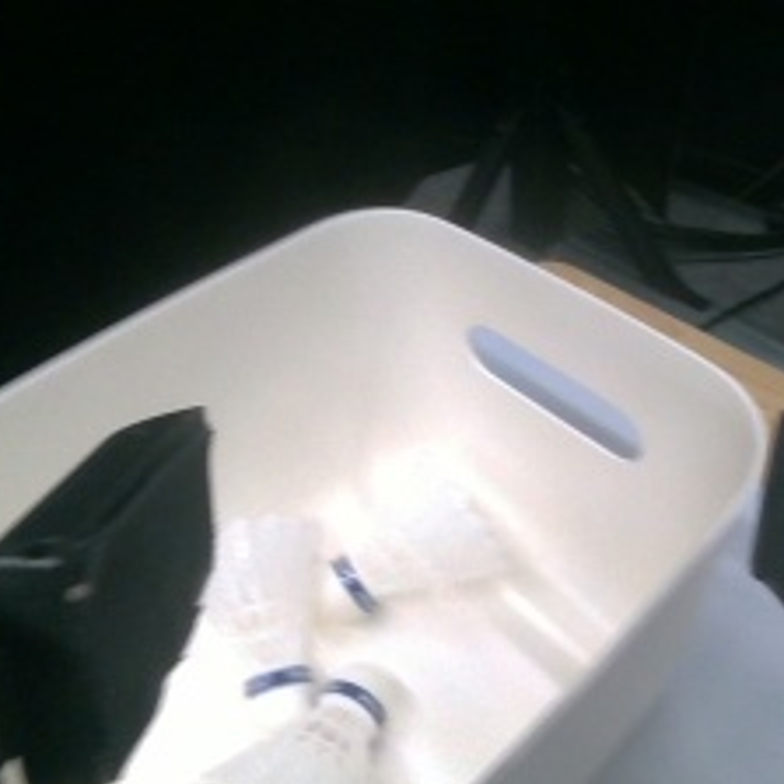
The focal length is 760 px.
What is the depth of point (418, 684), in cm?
30.8
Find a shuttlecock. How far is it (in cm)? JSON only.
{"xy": [267, 551], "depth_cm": 30.5}
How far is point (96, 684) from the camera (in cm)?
6.6
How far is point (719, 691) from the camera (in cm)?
30.0
